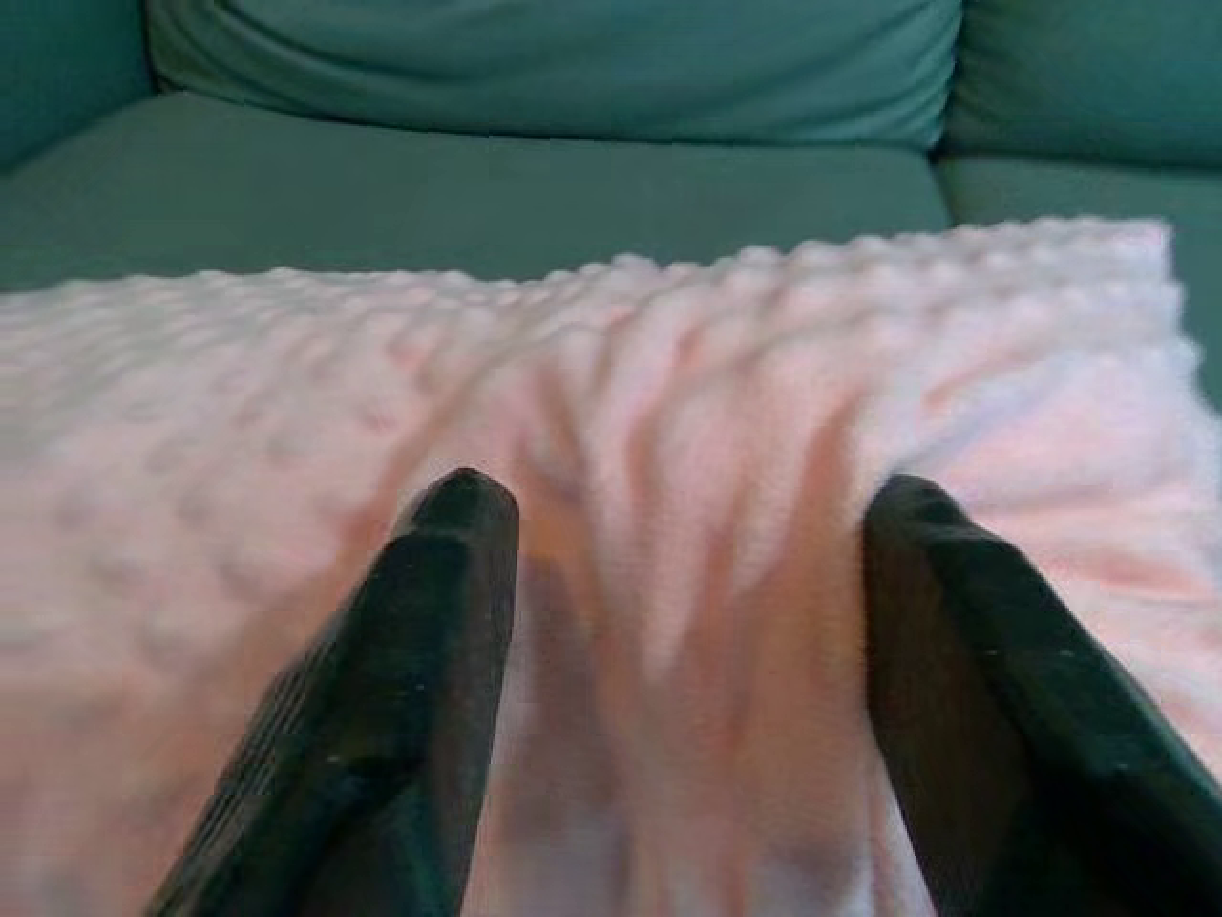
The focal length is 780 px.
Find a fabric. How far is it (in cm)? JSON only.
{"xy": [711, 71], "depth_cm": 45.8}
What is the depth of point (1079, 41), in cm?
45.3
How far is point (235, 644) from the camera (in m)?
0.12
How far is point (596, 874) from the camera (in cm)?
9.9
